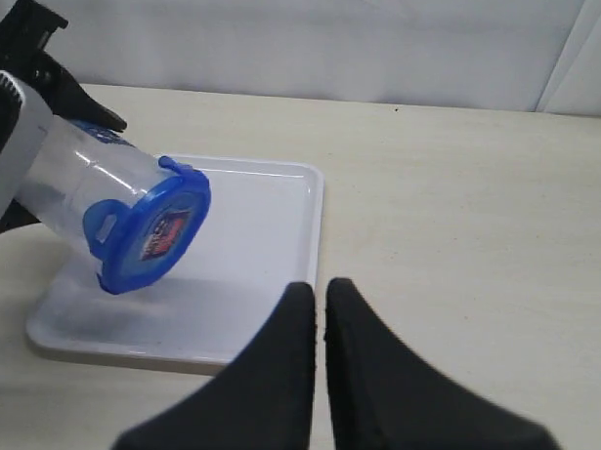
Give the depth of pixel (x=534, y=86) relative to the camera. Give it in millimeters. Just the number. 666
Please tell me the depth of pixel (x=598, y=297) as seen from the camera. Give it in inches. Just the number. 16.2
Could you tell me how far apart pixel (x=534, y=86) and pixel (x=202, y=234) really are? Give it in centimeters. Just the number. 50.9
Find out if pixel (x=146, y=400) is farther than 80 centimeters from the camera no
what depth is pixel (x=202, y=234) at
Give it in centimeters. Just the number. 45.1
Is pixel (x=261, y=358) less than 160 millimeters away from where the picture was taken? yes
